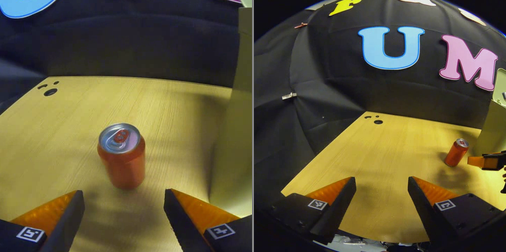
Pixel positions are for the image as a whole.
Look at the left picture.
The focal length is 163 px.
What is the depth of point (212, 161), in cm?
26.0
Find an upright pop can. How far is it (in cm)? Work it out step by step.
Location: (121, 155)
Edges: (99, 156), (144, 156)
Apparent size = 144 - 99 = 45 px
Physical size ≈ 5.5 cm
Distance = focal length × physical size / apparent size = 163 × 5.5 / 45 = 19.9 cm
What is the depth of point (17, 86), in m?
0.703
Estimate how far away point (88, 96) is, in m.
0.503
